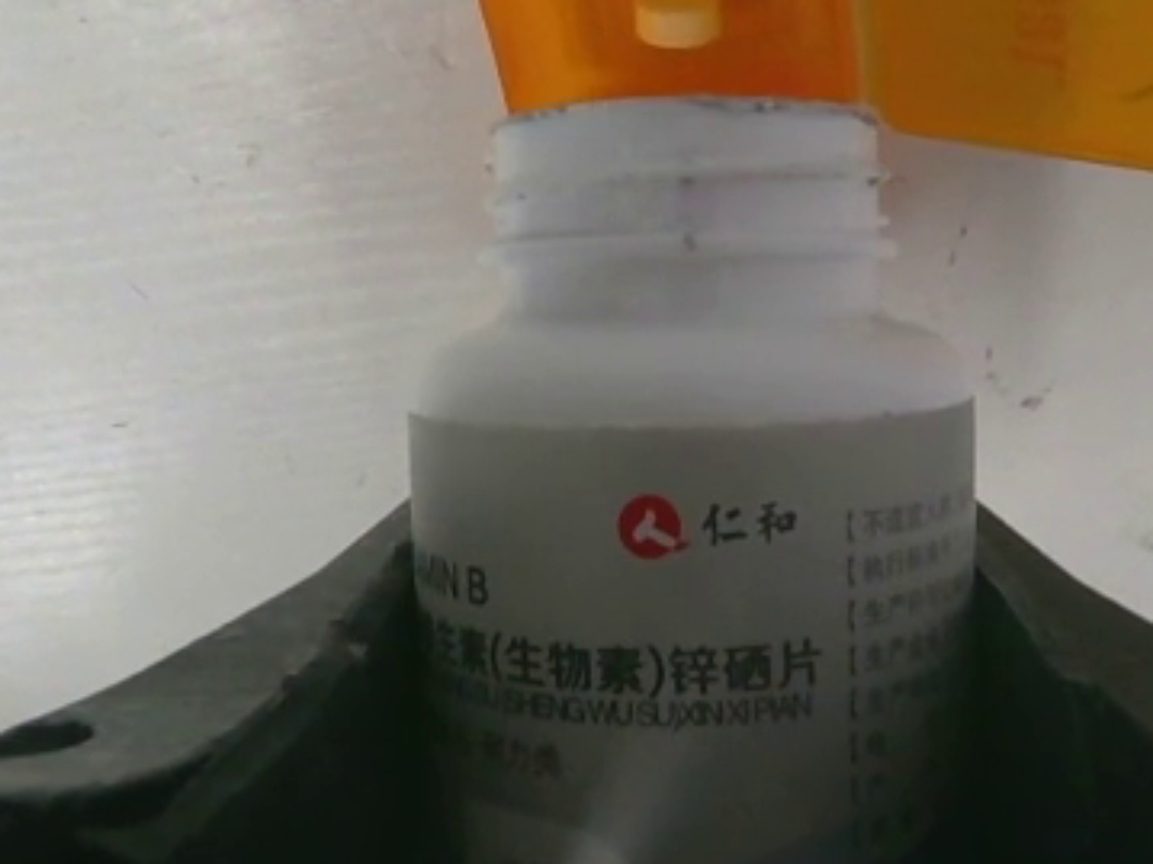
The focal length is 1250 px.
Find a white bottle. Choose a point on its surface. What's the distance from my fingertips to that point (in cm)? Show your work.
Where the fingertips would meet: at (702, 498), depth ≈ 14.9 cm
White bottle: at (692, 470), depth ≈ 9.1 cm
Forward = object depth − fingertip depth = 9.1 − 14.9 = -5.8 cm
Right of the fingertips ≈ 0.0 cm
Down from the fingertips ≈ -0.9 cm
Straight-line distance = √(forward² + right² + down²) = √((-5.8)² + 0.0² + (-0.9)²) = 5.9 cm
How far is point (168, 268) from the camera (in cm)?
17.7
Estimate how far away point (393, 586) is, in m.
0.105
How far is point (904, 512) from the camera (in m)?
0.097
